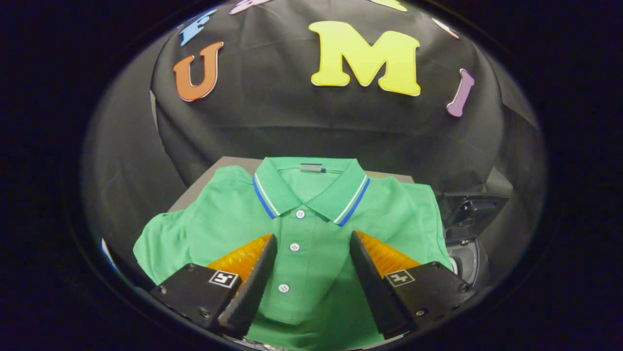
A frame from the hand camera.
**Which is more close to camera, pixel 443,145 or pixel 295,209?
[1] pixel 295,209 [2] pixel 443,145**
1

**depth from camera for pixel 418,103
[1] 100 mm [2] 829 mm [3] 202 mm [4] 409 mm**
4

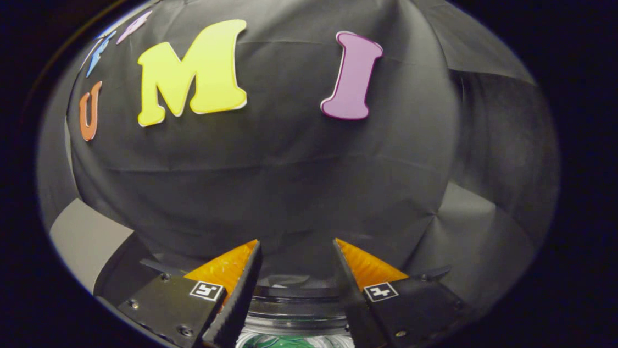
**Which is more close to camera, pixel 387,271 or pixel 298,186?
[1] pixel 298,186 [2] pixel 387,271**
2

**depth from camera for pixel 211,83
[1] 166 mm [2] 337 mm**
2

